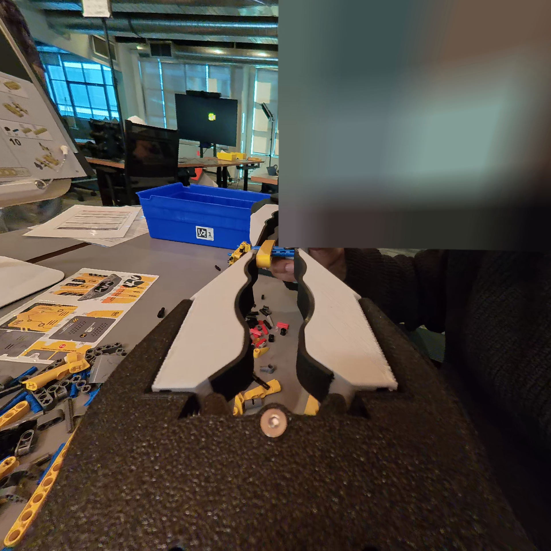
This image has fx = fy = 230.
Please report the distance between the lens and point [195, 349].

0.073 m

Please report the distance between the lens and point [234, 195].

0.676 m

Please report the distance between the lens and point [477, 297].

0.216 m

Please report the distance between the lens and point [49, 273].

0.364 m

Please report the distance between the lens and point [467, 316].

0.225 m

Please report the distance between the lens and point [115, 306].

0.321 m

